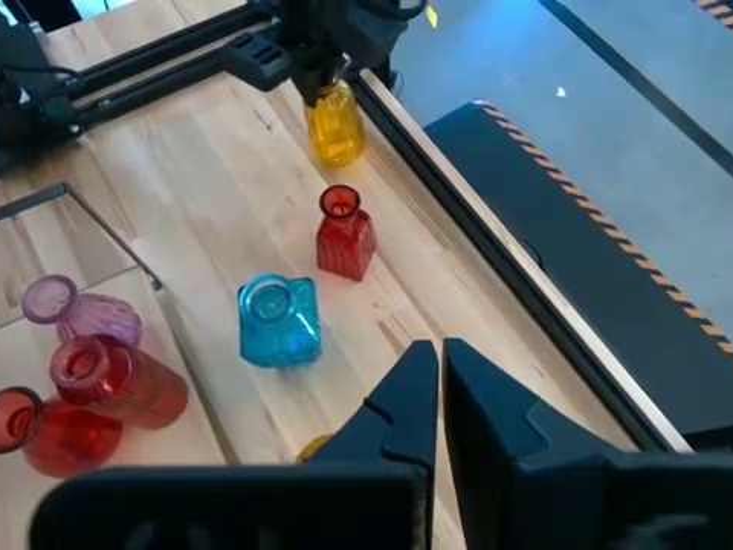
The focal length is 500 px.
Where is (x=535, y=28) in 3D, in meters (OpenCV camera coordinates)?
(0.656, -0.958, 1.882)

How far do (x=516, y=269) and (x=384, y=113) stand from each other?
0.26 m

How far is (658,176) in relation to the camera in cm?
159.4

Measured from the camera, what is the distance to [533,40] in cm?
185.6

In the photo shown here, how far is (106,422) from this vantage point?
0.40 metres

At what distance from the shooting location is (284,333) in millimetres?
403

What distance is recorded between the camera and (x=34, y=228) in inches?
22.33

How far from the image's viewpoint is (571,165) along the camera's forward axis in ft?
5.29

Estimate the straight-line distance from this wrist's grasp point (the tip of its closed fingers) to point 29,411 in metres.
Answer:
0.35

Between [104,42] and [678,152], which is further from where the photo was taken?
[678,152]

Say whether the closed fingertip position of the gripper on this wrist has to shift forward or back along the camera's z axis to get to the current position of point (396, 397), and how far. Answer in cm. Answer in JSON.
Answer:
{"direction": "back", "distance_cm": 3.4}

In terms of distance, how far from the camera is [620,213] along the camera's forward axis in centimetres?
153.8

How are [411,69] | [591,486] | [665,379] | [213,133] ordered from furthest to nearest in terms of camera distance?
[411,69] → [665,379] → [213,133] → [591,486]

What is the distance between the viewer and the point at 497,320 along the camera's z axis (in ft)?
1.69

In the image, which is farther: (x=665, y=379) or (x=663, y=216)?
(x=663, y=216)

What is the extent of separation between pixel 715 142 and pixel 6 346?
201.5cm

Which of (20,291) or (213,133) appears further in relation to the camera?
(213,133)

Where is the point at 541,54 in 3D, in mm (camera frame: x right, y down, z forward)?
(659, -831, 1825)

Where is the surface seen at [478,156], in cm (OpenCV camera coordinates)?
(37.1, -38.9, 161.2)

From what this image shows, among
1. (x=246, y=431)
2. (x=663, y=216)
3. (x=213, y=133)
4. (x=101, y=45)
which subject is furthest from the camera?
(x=663, y=216)

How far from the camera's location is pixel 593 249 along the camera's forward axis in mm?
1468

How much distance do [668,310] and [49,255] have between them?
4.850 feet

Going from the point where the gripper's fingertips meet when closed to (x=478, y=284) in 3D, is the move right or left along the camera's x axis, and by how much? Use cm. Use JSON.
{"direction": "right", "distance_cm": 10.6}

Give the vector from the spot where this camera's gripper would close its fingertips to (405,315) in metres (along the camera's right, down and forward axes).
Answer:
(0.025, 0.024, 0.411)

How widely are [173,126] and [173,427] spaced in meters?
0.38

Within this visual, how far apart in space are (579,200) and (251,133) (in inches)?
48.68

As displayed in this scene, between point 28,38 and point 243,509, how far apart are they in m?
0.80
